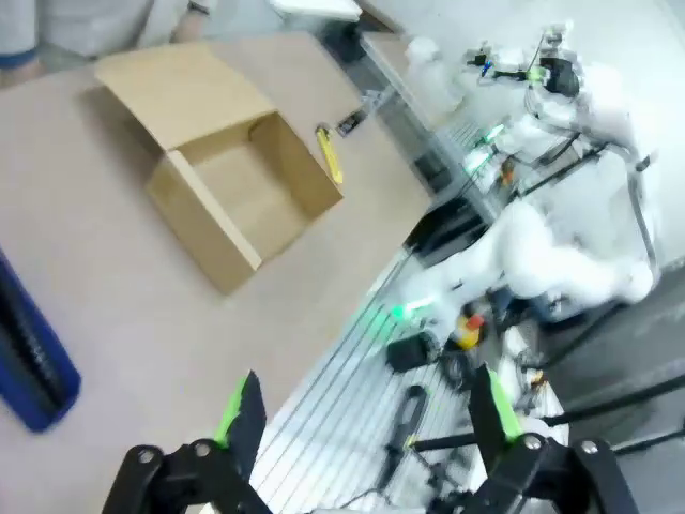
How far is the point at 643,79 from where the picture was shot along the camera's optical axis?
211.0 cm

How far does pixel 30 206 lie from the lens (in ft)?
1.15

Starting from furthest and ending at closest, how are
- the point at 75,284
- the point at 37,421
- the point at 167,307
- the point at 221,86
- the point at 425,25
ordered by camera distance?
the point at 425,25 → the point at 221,86 → the point at 167,307 → the point at 75,284 → the point at 37,421

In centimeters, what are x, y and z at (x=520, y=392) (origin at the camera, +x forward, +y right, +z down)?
(106.2, 54.6, 39.7)

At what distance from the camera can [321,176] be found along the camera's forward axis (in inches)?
24.05

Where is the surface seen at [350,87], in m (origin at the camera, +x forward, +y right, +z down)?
(0.974, 0.020, -0.474)

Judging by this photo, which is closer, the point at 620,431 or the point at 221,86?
the point at 221,86

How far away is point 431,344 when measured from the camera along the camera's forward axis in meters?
0.89

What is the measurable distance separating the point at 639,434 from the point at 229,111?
3047mm

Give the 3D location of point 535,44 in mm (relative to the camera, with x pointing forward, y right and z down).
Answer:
(2443, 1513, -1717)

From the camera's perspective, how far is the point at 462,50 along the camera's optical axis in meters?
2.76

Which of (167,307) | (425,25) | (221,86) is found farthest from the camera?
(425,25)

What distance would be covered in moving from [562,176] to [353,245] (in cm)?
219.8

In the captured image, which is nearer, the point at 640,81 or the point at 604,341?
the point at 640,81

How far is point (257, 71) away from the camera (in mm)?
739

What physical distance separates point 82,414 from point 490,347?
1.09 meters

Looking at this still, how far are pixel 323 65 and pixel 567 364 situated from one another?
10.597ft

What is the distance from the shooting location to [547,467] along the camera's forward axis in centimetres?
8.2

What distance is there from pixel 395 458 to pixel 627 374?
2.68 metres

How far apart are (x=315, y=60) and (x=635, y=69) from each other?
2795mm

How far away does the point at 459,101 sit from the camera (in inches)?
82.37

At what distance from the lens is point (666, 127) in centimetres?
219.0
